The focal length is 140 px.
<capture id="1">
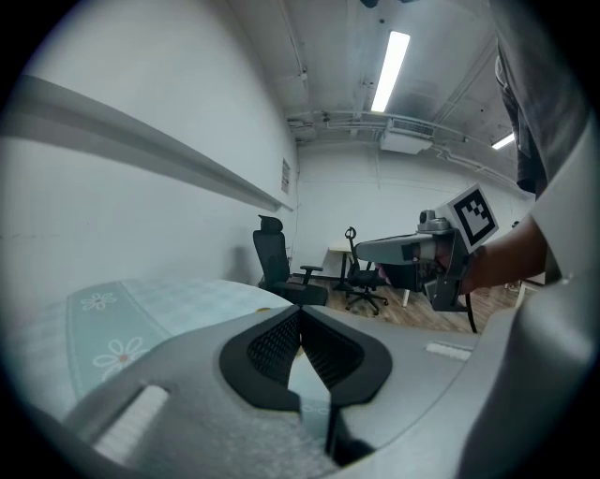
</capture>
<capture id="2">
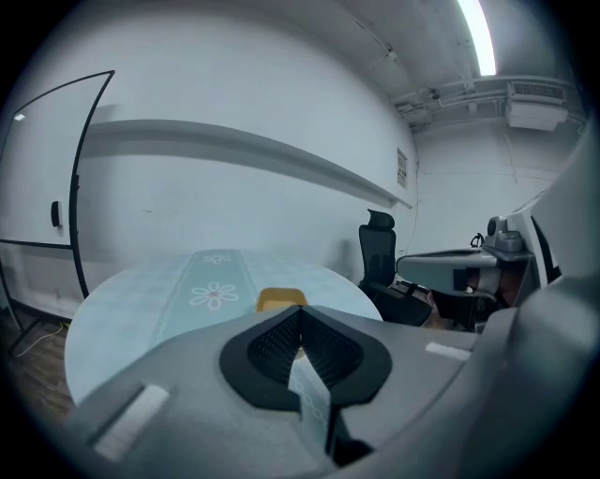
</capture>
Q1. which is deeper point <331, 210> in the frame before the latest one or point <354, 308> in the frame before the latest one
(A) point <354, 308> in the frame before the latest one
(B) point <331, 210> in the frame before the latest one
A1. (B)

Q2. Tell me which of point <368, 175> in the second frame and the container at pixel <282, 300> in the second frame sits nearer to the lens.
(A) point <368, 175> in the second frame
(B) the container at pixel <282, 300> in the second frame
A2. (B)

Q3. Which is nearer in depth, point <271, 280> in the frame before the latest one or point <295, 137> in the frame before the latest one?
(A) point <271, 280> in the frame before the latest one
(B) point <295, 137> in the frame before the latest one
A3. (A)

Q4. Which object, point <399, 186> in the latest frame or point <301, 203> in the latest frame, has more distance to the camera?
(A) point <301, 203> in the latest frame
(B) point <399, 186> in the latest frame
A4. (B)

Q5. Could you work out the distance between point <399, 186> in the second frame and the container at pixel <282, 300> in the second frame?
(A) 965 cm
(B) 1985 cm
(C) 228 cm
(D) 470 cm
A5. (C)

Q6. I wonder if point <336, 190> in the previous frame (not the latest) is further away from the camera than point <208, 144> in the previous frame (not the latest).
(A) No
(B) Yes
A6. (B)

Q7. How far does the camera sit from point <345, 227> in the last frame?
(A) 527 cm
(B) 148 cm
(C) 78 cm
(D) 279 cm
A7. (B)

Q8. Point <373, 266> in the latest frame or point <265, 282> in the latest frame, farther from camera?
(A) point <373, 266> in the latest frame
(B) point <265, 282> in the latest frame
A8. (A)

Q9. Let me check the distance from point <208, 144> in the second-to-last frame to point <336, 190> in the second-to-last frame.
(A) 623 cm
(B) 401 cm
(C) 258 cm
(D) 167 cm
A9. (C)

